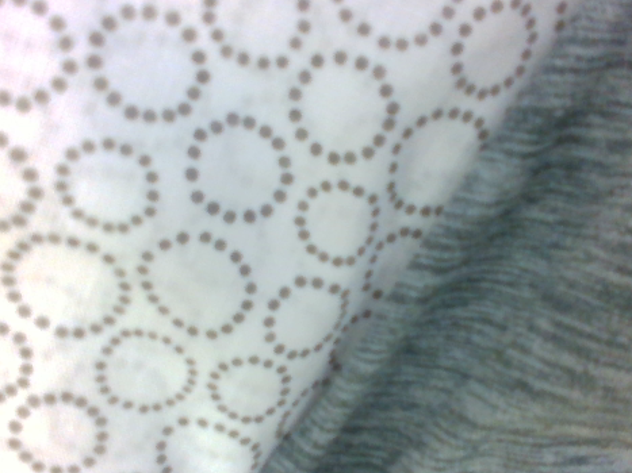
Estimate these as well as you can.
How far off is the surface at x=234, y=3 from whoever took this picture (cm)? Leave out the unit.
11.0
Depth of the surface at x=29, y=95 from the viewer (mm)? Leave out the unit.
111
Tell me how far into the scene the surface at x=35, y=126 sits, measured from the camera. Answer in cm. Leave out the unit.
11.2
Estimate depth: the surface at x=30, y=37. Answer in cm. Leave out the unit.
10.9
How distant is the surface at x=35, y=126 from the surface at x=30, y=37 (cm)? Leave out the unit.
1.2
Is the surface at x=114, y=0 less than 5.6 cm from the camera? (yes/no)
No
